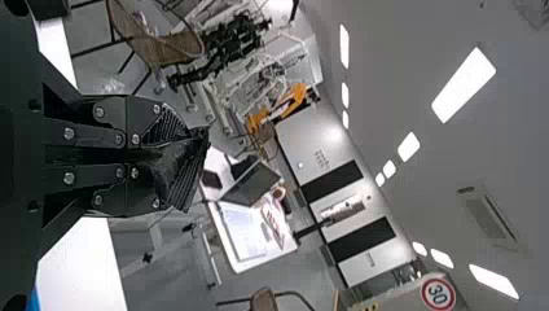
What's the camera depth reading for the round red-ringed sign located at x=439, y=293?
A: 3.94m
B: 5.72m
A

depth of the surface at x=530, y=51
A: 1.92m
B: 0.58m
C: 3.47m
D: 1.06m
A

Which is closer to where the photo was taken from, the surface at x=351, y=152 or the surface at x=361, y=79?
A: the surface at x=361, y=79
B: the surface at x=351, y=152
A

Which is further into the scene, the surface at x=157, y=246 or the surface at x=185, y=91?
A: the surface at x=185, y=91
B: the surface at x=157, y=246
A

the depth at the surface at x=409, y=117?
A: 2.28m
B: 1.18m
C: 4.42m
C

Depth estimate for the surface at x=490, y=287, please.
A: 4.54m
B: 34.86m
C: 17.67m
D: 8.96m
A

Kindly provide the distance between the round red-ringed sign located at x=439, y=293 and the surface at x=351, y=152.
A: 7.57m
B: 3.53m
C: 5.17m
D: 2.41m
C

